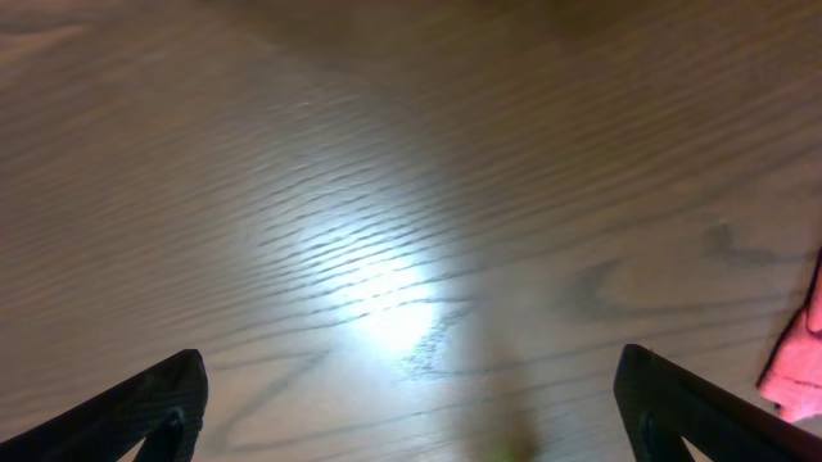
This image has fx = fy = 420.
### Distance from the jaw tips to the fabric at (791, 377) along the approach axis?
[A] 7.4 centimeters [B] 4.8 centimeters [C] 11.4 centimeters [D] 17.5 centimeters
[C]

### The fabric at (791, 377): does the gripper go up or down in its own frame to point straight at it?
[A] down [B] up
[A]

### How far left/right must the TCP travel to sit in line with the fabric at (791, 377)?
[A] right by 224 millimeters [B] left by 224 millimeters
[A]

